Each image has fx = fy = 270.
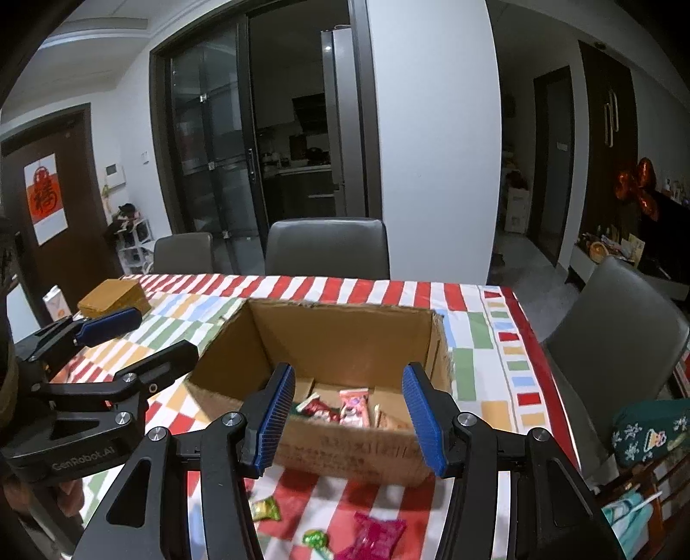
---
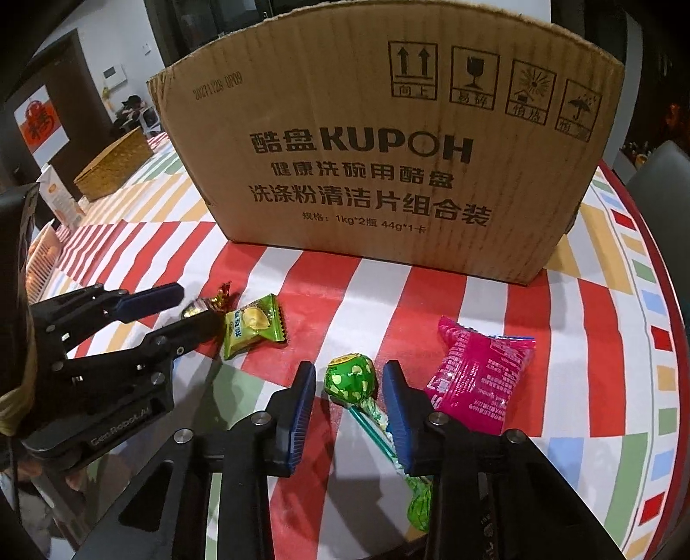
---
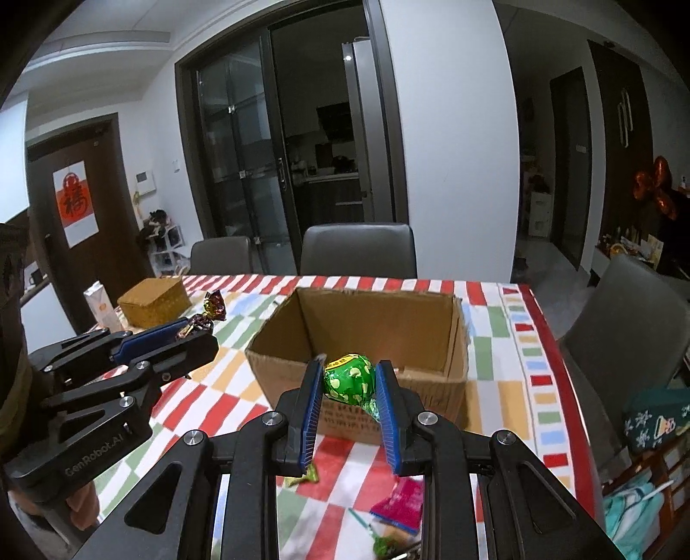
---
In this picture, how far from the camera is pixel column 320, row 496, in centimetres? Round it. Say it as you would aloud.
Twenty-five centimetres
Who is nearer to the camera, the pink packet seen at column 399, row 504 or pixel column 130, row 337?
Pixel column 130, row 337
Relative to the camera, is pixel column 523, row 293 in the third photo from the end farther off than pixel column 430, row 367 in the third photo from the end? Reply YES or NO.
YES
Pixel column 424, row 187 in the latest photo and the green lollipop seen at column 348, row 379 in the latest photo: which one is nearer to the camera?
The green lollipop seen at column 348, row 379 in the latest photo
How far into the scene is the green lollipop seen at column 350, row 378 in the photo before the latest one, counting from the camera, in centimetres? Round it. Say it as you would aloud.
Twelve centimetres
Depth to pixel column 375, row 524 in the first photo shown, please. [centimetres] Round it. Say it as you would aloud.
Twenty centimetres
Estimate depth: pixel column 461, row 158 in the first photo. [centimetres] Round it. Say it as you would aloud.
One hundred five centimetres
